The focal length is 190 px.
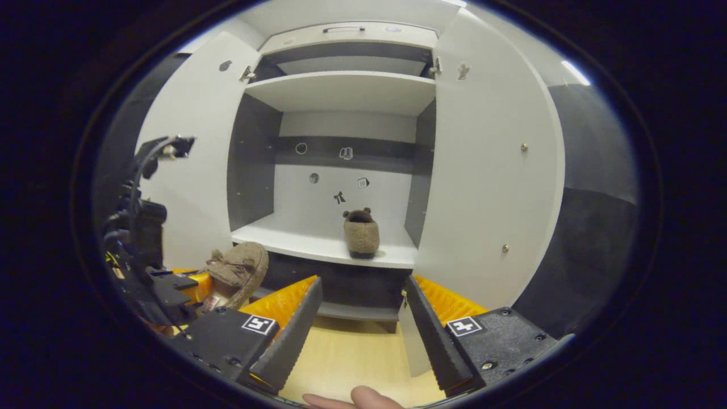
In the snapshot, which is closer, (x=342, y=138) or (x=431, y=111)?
(x=431, y=111)

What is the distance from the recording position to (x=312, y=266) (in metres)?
0.605

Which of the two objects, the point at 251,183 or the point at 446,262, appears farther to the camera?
the point at 251,183

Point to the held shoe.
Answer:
[239,269]

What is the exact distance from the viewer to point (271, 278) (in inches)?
19.33

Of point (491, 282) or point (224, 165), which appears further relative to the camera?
point (224, 165)

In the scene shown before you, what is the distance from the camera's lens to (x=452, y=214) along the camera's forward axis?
0.796 ft

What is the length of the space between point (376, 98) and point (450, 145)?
0.318 meters

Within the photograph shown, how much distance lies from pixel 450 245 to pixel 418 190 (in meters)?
0.299

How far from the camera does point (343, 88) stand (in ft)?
1.247

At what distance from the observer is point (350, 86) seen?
0.365 m

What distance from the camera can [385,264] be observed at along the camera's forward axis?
36.6 centimetres

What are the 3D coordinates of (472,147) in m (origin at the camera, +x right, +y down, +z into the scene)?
(0.140, -0.089, 0.193)

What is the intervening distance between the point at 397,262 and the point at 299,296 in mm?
289

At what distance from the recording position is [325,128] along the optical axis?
58.2 centimetres

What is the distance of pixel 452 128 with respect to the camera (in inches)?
9.70

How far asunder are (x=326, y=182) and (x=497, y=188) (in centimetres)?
55.0

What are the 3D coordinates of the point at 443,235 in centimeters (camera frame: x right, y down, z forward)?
(12.4, 4.7, 26.6)
